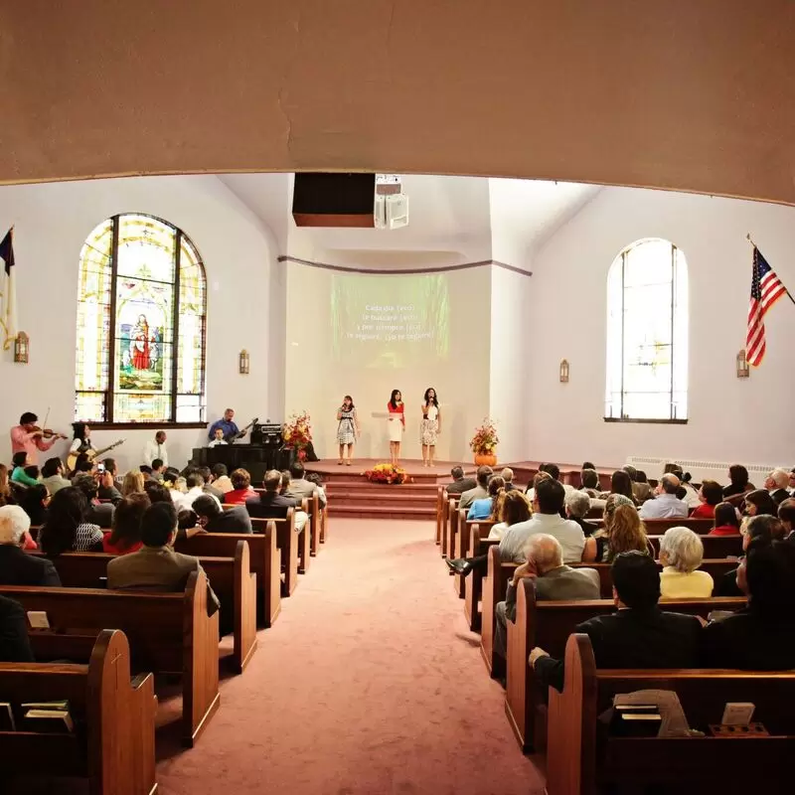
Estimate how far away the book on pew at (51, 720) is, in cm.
210.9
